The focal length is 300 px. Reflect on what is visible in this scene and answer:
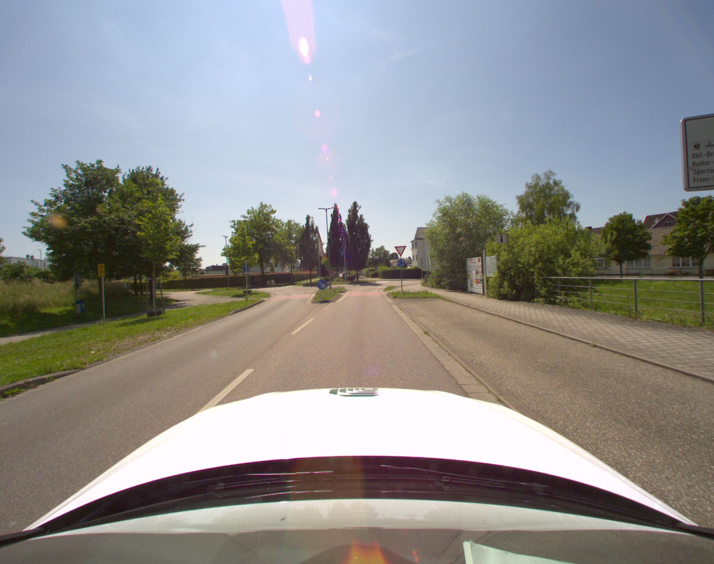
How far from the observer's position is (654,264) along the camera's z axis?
41.5 meters

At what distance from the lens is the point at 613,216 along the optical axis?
36472 mm

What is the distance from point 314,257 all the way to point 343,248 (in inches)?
178

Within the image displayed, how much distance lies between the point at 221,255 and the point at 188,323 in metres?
47.2

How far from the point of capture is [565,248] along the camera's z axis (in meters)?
12.5

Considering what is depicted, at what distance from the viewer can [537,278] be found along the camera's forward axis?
39.1ft

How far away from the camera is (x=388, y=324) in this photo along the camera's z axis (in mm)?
9159

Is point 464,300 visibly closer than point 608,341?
No

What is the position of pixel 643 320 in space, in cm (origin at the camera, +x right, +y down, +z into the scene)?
(672, 89, 721)

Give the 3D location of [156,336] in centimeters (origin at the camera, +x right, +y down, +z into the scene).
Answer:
(-609, 162, 897)

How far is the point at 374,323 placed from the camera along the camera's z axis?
31.0 feet

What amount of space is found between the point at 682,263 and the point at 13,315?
2571 inches

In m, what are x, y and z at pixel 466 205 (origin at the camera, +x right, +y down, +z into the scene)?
(7.33, -5.06, 20.13)

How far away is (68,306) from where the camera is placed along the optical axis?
21509mm

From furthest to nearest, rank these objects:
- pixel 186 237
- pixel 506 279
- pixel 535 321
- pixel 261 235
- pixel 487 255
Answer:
pixel 261 235
pixel 186 237
pixel 487 255
pixel 506 279
pixel 535 321

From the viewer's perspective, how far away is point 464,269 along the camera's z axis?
21225 millimetres

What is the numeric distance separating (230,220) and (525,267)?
2000 inches

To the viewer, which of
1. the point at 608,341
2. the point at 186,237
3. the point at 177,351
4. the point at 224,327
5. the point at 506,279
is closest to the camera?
the point at 608,341

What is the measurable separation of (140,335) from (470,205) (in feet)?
63.7

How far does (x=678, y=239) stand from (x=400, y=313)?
113ft

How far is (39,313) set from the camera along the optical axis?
59.6 feet

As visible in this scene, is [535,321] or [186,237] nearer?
[535,321]

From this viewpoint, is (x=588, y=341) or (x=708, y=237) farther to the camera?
(x=708, y=237)
